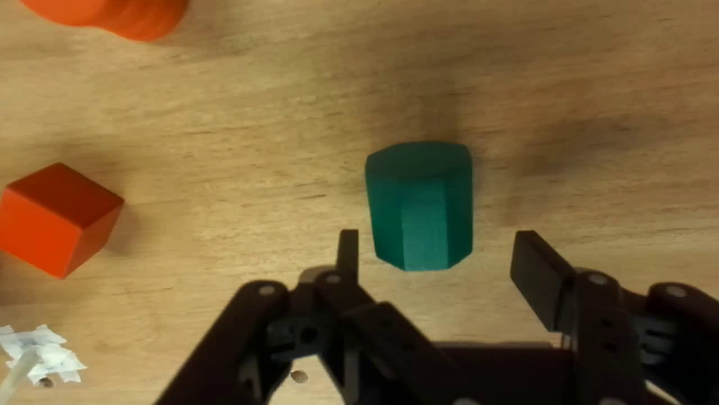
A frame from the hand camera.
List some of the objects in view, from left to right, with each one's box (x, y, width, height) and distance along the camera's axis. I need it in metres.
- orange plastic object: [0, 163, 124, 115]; 0.165 m
- white crumpled tape: [0, 325, 87, 59]; 0.241 m
- green octagonal block: [365, 141, 108, 130]; 0.136 m

